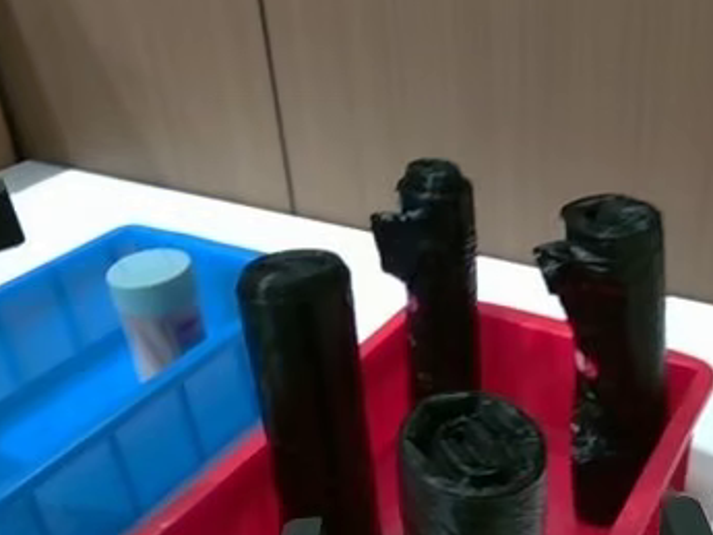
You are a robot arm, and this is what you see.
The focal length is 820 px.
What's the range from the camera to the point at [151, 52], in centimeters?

It's roughly 78 cm from the lens.

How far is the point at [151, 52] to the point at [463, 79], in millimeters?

About 323 mm apart.

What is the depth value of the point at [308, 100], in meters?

0.71 m, roughly.

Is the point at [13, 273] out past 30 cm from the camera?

yes

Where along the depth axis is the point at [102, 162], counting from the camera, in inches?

I'd estimate 36 in.

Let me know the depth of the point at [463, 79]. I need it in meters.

Approximately 0.61 m.

